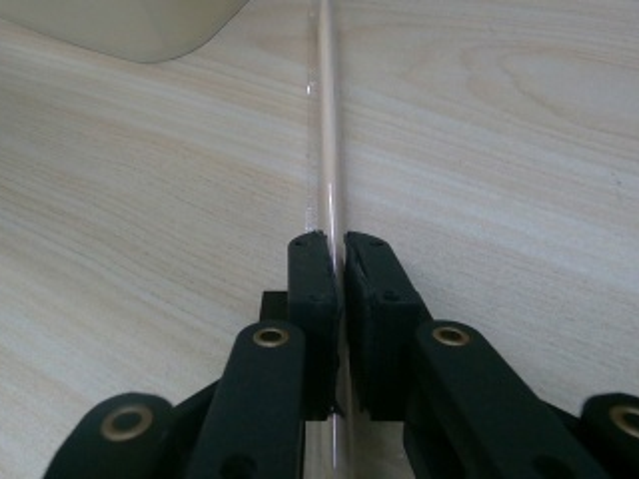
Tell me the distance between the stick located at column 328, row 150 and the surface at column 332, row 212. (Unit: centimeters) 3 cm
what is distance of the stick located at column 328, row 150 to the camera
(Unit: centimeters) 14 cm
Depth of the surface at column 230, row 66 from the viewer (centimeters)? 16 cm
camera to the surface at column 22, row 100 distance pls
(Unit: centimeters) 16 cm
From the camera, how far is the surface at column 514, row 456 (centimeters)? 5 cm
